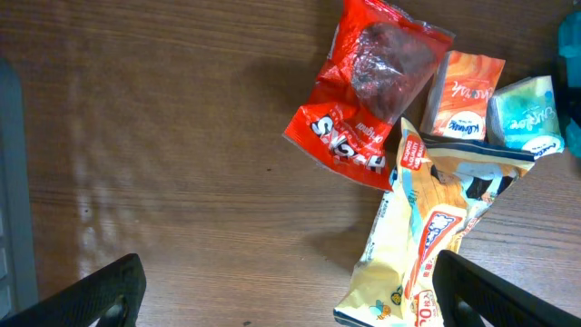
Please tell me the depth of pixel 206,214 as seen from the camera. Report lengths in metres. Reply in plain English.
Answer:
Pixel 206,214 appears at a camera distance of 0.303 metres.
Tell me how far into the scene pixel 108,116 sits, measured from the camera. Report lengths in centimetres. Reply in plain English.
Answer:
Pixel 108,116 is at a depth of 28.2 centimetres.
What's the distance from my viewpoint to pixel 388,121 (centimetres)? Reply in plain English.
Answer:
Relative to the camera, pixel 388,121 sits at a depth of 24.9 centimetres.
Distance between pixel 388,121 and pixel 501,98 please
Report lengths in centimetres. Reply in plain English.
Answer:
Pixel 388,121 and pixel 501,98 sit about 11.8 centimetres from each other.
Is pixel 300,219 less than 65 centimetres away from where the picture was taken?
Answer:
yes
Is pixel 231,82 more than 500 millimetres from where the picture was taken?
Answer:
no
